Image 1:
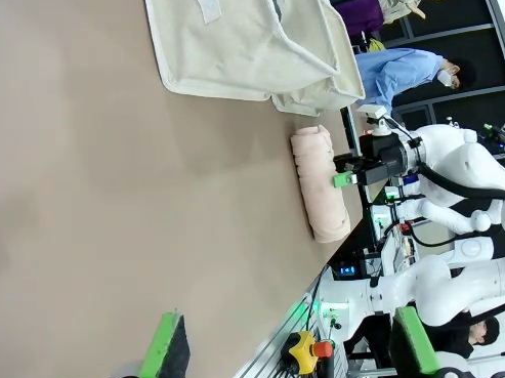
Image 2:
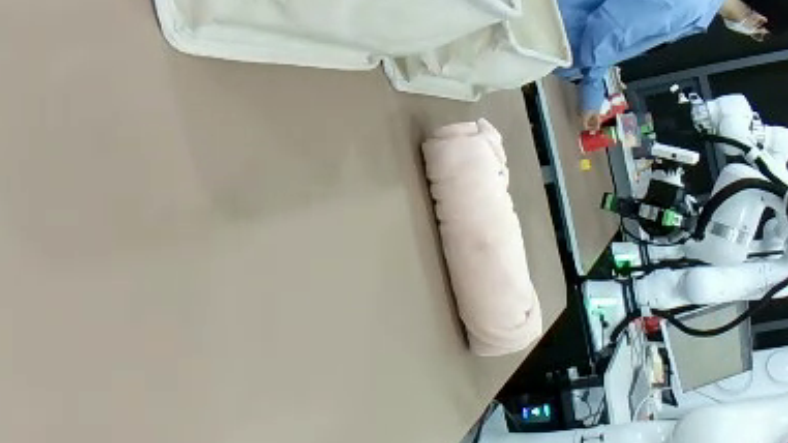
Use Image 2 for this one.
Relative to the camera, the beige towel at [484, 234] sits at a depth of 66.3cm.
